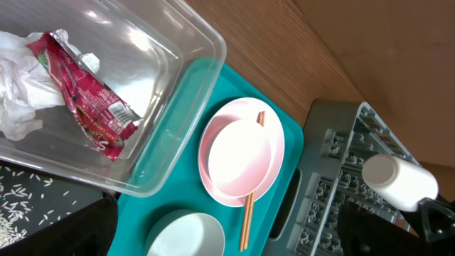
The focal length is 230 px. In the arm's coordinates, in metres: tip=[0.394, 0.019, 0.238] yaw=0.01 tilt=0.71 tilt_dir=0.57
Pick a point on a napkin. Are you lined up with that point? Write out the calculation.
Napkin: pixel (21, 93)
Spot straight below the gripper: (119, 140)
Offset right in the picture ≈ -0.083 m
Offset up in the picture ≈ 0.053 m
Picture right, in the arm's axes = (cos(yaw), sin(yaw)) = (cos(0.01), sin(0.01)) = (1.000, 0.010)
Picture up, in the arm's axes = (-sin(yaw), cos(yaw)) = (-0.010, 1.000)
Move = offset right · picture right + offset up · picture up = -0.083 · (1.000, 0.010) + 0.053 · (-0.010, 1.000) = (-0.084, 0.052) m
New position = tip + move = (0.394, 0.019) + (-0.084, 0.052) = (0.310, 0.071) m
Distance to move = √((-0.084)² + 0.052²) = 0.099 m
Lined up (within 0.02 m)? 0.099 ≥ 0.02, so no
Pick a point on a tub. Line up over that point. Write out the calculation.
Tub: pixel (207, 50)
Spot straight below the gripper: (119, 140)
Offset right in the picture ≈ 0.088 m
Offset up in the picture ≈ 0.106 m
Picture right, in the arm's axes = (cos(yaw), sin(yaw)) = (cos(0.01), sin(0.01)) = (1.000, 0.010)
Picture up, in the arm's axes = (-sin(yaw), cos(yaw)) = (-0.010, 1.000)
Move = offset right · picture right + offset up · picture up = 0.088 · (1.000, 0.010) + 0.106 · (-0.010, 1.000) = (0.087, 0.107) m
New position = tip + move = (0.394, 0.019) + (0.087, 0.107) = (0.481, 0.126) m
Distance to move = √(0.087² + 0.107²) = 0.138 m
Lined up to begin with (within 0.02 m)? 0.138 ≥ 0.02, so no
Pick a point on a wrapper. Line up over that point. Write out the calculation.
Wrapper: pixel (86, 100)
Spot straight below the gripper: (119, 140)
Offset right in the picture ≈ -0.033 m
Offset up in the picture ≈ 0.046 m
Picture right, in the arm's axes = (cos(yaw), sin(yaw)) = (cos(0.01), sin(0.01)) = (1.000, 0.010)
Picture up, in the arm's axes = (-sin(yaw), cos(yaw)) = (-0.010, 1.000)
Move = offset right · picture right + offset up · picture up = -0.033 · (1.000, 0.010) + 0.046 · (-0.010, 1.000) = (-0.033, 0.046) m
New position = tip + move = (0.394, 0.019) + (-0.033, 0.046) = (0.361, 0.065) m
Distance to move = √((-0.033)² + 0.046²) = 0.057 m
Lined up to begin with (within 0.02 m)? 0.057 ≥ 0.02, so no
